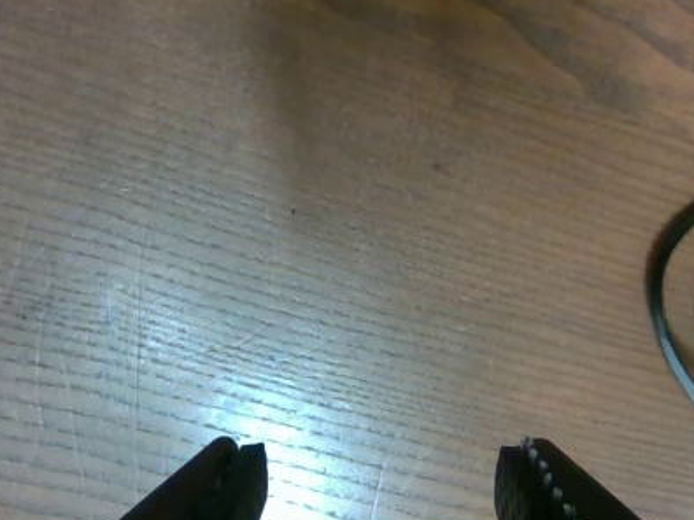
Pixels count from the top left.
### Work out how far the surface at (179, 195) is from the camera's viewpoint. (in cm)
about 17.3 centimetres

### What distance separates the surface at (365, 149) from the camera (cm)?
about 17.4 centimetres

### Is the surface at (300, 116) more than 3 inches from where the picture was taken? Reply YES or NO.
YES

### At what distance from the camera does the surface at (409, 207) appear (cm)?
about 17.9 centimetres

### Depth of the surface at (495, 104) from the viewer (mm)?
about 174 millimetres

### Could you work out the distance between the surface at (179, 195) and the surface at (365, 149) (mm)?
about 57 millimetres

